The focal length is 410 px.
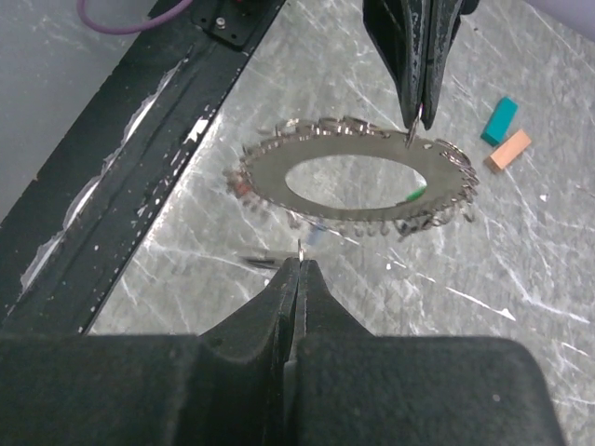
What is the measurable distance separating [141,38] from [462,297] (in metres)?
0.485

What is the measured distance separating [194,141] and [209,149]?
18 mm

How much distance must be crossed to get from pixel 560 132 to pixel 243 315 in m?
0.650

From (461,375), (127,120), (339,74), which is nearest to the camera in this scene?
(461,375)

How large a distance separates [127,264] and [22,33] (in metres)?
0.280

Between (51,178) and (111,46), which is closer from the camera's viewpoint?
(51,178)

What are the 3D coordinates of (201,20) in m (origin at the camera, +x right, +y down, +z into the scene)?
(-0.116, -0.245, 0.491)

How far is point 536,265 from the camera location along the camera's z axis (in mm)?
510

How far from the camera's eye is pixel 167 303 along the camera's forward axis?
16.08 inches

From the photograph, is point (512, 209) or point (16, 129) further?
point (512, 209)

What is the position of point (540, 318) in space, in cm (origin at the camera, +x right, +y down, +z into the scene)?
(30.5, 12.0, 49.1)

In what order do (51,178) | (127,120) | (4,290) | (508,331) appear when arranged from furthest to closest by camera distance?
1. (508,331)
2. (127,120)
3. (51,178)
4. (4,290)

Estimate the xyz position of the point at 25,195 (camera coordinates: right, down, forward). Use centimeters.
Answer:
(-26.5, -2.6, 40.3)

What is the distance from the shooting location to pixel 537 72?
60.1cm

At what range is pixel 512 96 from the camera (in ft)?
1.892

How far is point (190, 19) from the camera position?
492mm

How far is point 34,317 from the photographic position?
380 mm

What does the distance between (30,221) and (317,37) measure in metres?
0.397

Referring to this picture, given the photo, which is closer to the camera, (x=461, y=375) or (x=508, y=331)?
(x=461, y=375)

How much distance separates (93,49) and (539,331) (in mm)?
623

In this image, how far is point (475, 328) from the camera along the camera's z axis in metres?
0.468

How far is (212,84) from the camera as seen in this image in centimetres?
47.9

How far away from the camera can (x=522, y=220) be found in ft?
1.718
